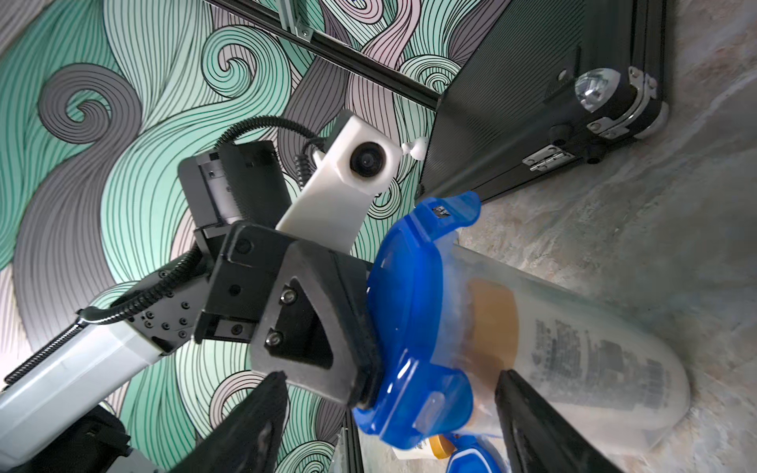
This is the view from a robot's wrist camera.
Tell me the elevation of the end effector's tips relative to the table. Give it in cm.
14.6 centimetres.

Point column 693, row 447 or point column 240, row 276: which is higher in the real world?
Point column 240, row 276.

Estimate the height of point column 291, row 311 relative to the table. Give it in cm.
18.6 centimetres.

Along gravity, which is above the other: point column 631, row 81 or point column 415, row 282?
Point column 415, row 282.

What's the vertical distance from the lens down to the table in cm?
18.4 centimetres.

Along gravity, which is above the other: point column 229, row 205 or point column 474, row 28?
Point column 229, row 205.

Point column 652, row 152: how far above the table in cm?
0.0 centimetres.

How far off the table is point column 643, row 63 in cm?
3.0 centimetres.

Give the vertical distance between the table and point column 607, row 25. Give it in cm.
5.6 centimetres.

